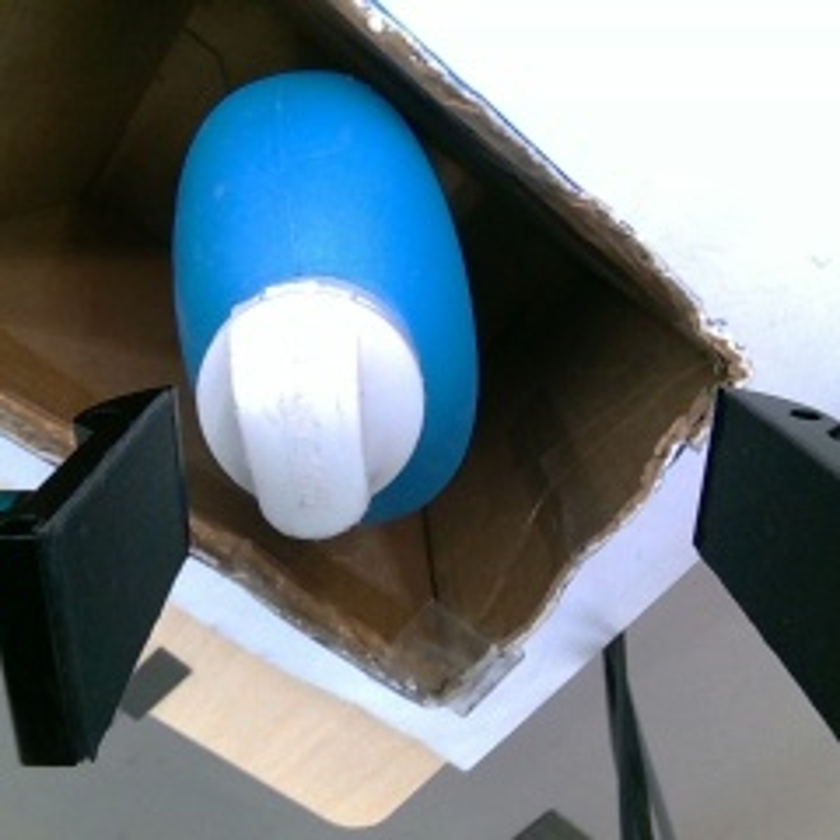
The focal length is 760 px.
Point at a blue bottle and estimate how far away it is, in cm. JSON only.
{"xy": [320, 271], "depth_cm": 11.4}
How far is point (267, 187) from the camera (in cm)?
12.1
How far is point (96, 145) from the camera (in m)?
0.244
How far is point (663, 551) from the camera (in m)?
0.348
